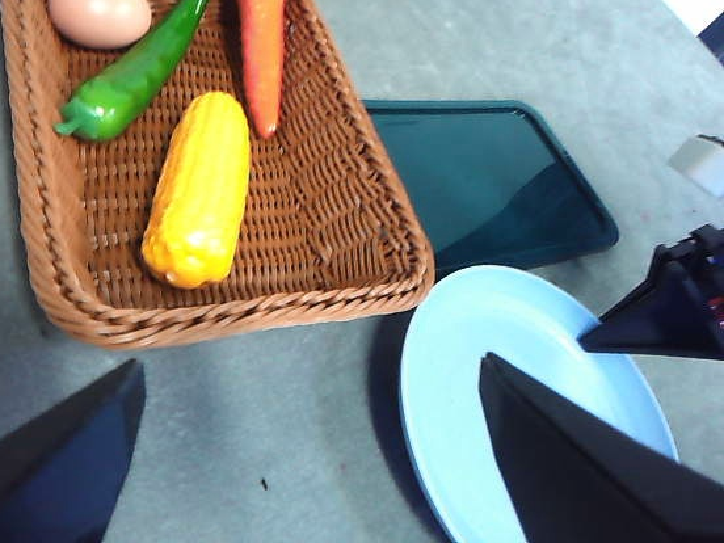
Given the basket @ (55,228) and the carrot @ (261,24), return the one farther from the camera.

The carrot

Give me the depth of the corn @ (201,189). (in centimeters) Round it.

30 centimeters

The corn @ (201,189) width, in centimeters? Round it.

5 centimeters

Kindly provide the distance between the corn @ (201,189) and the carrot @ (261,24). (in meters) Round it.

0.16 meters

